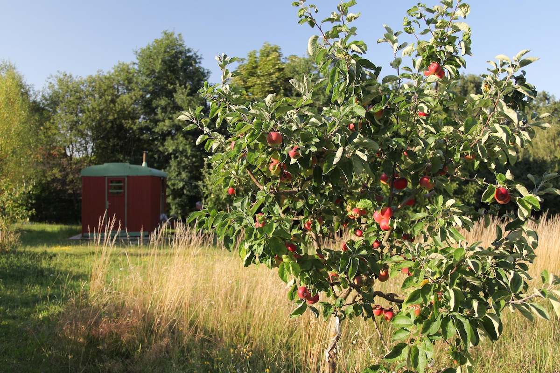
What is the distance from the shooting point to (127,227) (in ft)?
35.7

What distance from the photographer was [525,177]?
11641 millimetres

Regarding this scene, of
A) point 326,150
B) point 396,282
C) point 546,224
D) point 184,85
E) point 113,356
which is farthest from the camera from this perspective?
point 184,85

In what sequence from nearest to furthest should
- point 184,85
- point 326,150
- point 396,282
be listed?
point 326,150
point 396,282
point 184,85

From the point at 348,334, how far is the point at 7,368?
251 cm

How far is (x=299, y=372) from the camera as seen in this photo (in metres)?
2.68

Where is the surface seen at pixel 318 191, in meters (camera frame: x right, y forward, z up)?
(0.19, 1.87, -0.03)

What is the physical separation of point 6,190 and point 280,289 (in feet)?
22.7

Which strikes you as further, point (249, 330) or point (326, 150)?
point (249, 330)

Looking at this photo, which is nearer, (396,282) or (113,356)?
(113,356)

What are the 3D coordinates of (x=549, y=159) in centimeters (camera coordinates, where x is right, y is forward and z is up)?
(1157, 1650, 115)

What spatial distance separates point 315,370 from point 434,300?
149 cm

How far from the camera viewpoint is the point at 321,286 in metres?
1.68

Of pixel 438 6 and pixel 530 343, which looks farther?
pixel 530 343

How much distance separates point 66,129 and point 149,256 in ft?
46.4

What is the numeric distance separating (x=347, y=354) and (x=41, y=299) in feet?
11.5

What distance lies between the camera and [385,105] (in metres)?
1.57

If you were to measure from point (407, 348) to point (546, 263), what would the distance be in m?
4.34

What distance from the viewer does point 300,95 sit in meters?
10.9

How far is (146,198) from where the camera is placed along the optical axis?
1084 centimetres

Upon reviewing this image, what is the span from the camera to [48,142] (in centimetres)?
1574

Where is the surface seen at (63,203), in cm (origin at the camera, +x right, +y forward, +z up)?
(-877, 1555, -67)

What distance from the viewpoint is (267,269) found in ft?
12.8
